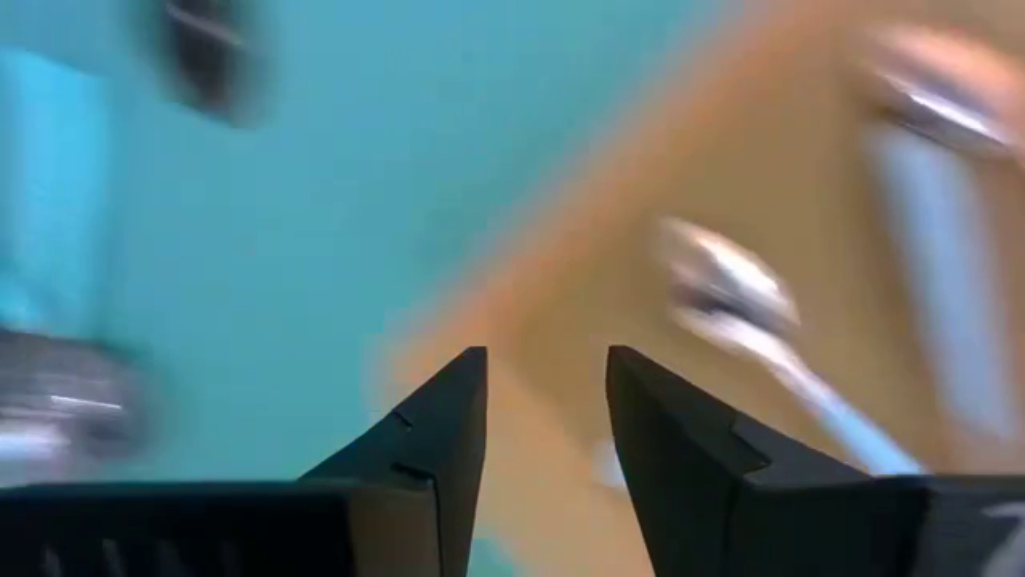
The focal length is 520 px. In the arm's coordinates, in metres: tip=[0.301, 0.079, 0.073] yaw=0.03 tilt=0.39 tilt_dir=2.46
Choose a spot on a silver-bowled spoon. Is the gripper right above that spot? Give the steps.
Silver-bowled spoon: pixel (734, 306)
Going straight down, the gripper lands at: (604, 320)
Gap right in the image ≈ 0.041 m
Gap up in the image ≈ 0.006 m
Image right, in the arm's axes = (cos(yaw), sin(yaw)) = (cos(0.03), sin(0.03)) = (1.000, 0.030)
Image up, in the arm's axes = (-sin(yaw), cos(yaw)) = (-0.030, 1.000)
Move = gap right * image right + gap up * image up = 0.041 * (1.000, 0.030) + 0.006 * (-0.030, 1.000) = (0.041, 0.007) m
Target = tip + move = (0.301, 0.079) + (0.041, 0.007) = (0.342, 0.086) m
Length of the move = sqrt(0.041^2 + 0.007^2) = 0.042 m
Lined up (within 0.02 m)? 0.042 >= 0.02, so no
